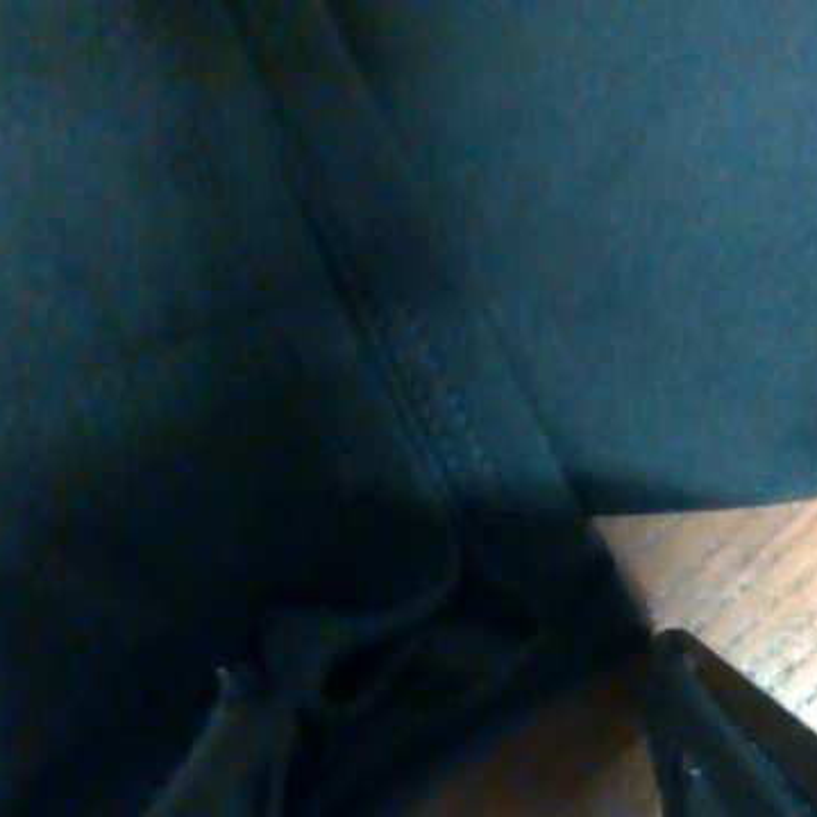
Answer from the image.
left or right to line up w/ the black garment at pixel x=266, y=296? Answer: left
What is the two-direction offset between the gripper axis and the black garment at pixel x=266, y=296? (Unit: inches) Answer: left 1.0 inches, up 1.8 inches
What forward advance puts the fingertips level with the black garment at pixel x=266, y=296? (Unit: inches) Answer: 0.7 inches
